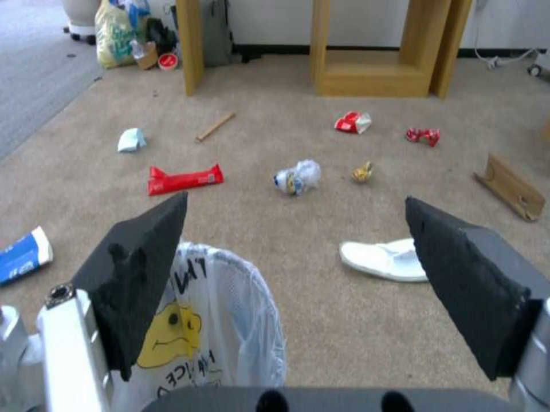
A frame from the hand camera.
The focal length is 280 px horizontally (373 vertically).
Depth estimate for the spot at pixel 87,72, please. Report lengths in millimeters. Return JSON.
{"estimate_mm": 1653}
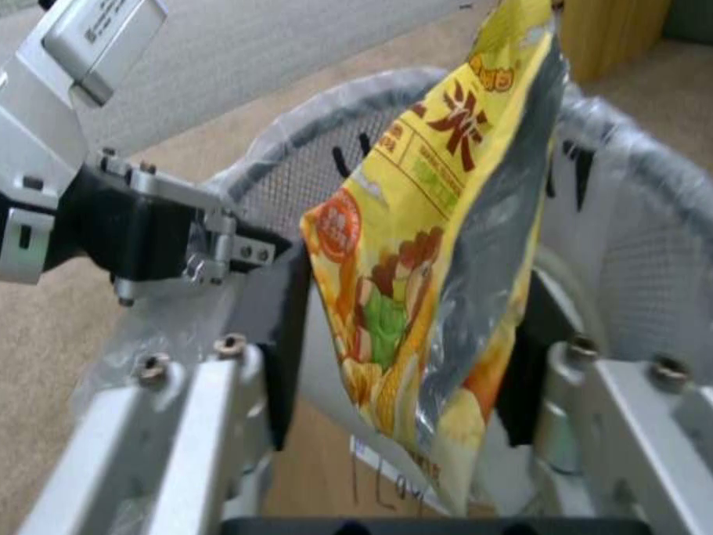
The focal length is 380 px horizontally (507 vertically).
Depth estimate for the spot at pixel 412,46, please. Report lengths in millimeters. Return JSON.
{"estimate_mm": 1229}
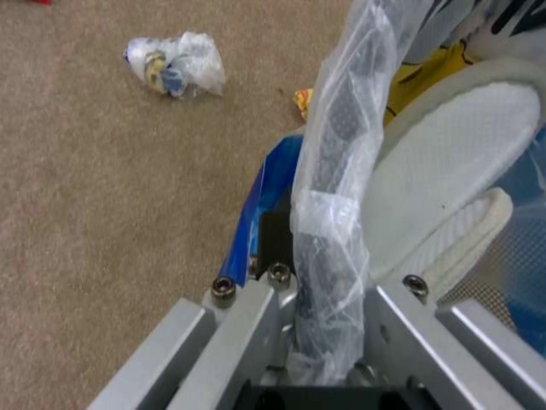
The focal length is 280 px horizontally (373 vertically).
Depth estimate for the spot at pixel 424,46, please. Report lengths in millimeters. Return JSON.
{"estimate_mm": 138}
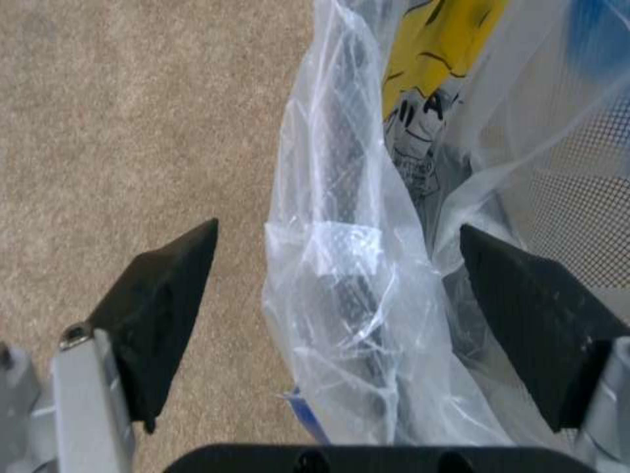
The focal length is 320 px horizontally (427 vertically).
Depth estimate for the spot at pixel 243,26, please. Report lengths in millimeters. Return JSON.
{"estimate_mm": 351}
